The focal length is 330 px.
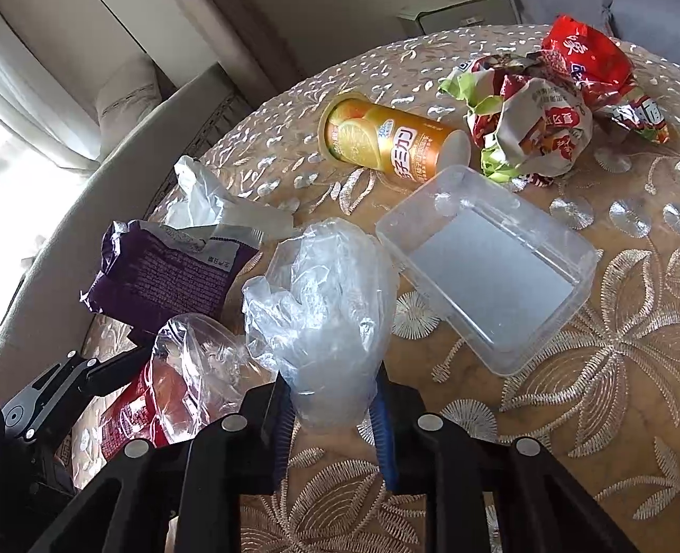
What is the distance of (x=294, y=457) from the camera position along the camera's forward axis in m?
0.127

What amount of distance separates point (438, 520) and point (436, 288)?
97 mm

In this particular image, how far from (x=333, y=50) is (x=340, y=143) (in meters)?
1.530

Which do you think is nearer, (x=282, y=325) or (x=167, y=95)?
(x=282, y=325)

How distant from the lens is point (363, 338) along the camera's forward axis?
10.6cm

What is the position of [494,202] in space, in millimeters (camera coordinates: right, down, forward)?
(79, -38, 150)

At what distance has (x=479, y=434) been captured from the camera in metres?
0.099

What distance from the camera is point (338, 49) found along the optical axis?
132.8cm

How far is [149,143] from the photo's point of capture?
0.564 meters

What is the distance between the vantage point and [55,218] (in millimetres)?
875

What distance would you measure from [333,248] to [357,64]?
1.375 ft

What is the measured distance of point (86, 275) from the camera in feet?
1.209

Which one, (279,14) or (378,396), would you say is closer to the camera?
(378,396)

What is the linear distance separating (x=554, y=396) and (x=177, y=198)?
1.556 ft

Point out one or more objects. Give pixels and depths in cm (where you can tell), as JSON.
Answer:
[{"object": "orange can", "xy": [392, 140], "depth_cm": 16.8}, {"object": "crumpled clear plastic bag", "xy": [328, 307]}, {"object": "clear plastic box", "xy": [492, 275]}, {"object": "sofa", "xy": [122, 190], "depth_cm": 47.2}]

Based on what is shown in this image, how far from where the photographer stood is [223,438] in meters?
0.070

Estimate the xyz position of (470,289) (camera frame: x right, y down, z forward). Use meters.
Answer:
(0.057, 0.005, 0.135)

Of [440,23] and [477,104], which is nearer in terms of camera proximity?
[477,104]
